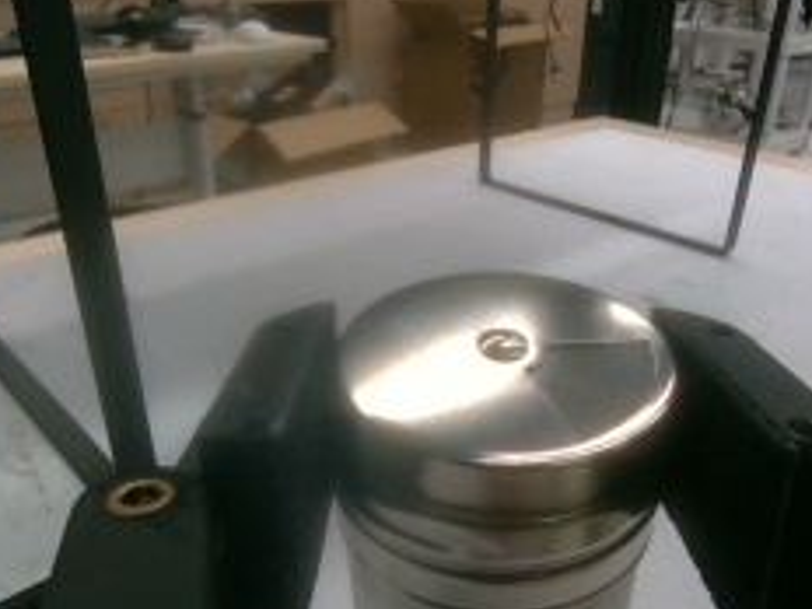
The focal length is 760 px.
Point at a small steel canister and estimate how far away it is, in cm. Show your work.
Pixel: (505, 372)
Opposite edges: (341, 516), (649, 516)
Span in pixels = 649 − 341 = 308 px
Actual span ≈ 3.3 cm
Depth = focal length × actual span ÷ span in pixels = 760 × 3.3 ÷ 308 = 8.1 cm
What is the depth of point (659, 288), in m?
0.406
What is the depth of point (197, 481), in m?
0.072
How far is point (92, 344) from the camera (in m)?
0.196
